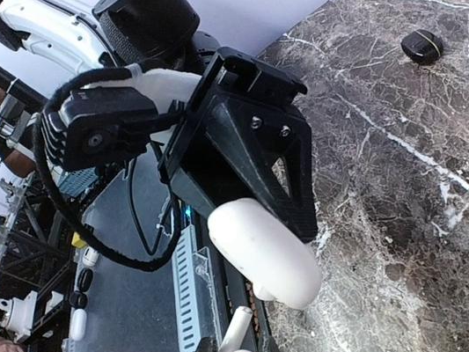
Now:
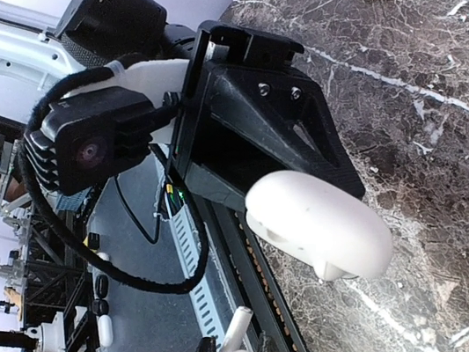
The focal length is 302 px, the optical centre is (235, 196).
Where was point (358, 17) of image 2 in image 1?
[404, 86]
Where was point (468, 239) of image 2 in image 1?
[462, 325]
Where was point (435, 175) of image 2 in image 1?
[445, 258]
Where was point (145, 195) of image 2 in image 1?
[151, 204]
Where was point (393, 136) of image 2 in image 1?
[414, 212]
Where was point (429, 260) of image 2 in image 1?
[422, 337]
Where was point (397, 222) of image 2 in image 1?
[399, 294]
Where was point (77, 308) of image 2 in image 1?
[54, 293]
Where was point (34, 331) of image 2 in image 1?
[5, 303]
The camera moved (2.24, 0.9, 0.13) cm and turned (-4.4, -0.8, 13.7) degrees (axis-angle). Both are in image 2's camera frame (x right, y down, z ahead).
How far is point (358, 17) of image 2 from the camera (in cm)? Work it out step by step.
Match in image 1: (404, 86)
Lens distortion: too large to triangulate
Depth by eye ≈ 27.5 cm
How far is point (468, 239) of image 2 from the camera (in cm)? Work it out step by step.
Match in image 1: (462, 325)
Lens distortion: too large to triangulate
Depth by eye ≈ 16.3 cm
